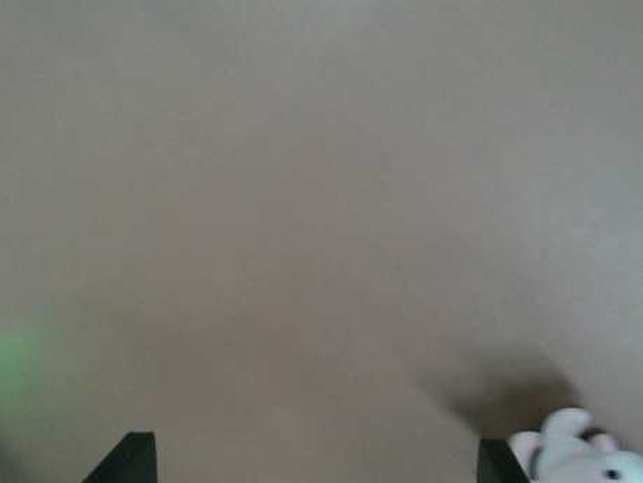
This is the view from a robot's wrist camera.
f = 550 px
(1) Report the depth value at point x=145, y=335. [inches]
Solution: Point x=145, y=335 sits about 24.6 in away.
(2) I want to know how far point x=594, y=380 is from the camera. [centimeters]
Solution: Approximately 56.4 cm.
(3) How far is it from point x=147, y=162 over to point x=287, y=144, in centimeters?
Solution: Roughly 14.7 cm.
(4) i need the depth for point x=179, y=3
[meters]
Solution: 0.520 m, roughly.
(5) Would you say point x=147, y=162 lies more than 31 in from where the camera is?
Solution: Nope
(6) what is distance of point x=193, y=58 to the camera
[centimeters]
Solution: Roughly 53.2 cm.
